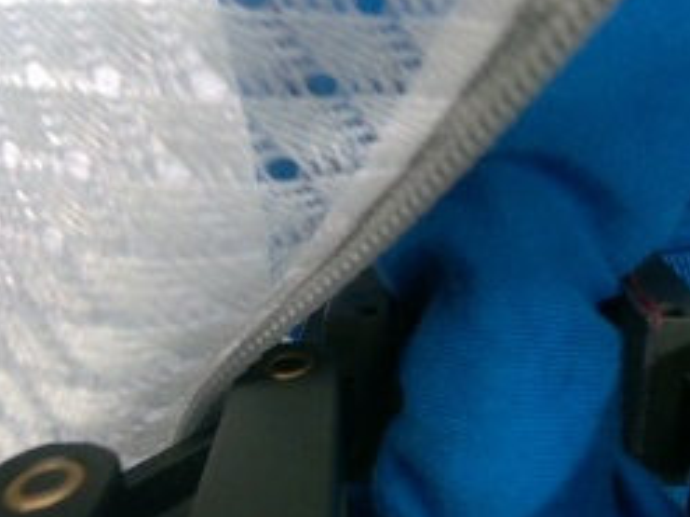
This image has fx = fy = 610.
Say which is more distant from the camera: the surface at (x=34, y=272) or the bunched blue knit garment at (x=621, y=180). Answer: surface at (x=34, y=272)
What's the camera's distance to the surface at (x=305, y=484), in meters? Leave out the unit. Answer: 0.055
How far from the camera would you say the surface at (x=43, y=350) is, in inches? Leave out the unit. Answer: 5.4
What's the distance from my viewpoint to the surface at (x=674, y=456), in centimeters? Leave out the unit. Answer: 7.2
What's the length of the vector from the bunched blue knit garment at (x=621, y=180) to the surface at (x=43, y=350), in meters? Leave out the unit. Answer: 0.120
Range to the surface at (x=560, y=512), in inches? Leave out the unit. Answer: 2.5
